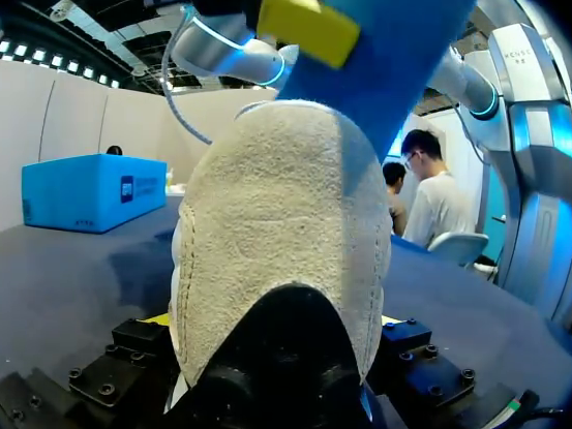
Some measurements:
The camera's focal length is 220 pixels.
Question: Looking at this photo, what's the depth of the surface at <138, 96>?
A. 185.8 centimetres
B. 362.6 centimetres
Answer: A

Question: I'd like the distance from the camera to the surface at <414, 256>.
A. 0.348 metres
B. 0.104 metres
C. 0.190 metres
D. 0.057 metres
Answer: A

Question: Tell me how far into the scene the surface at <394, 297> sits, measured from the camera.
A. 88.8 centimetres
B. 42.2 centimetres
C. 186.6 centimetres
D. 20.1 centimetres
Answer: D

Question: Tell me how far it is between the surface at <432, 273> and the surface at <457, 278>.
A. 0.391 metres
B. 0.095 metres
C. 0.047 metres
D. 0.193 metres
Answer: C

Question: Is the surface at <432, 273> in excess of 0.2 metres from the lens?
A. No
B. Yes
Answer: B

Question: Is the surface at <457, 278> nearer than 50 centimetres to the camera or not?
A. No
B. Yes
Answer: B

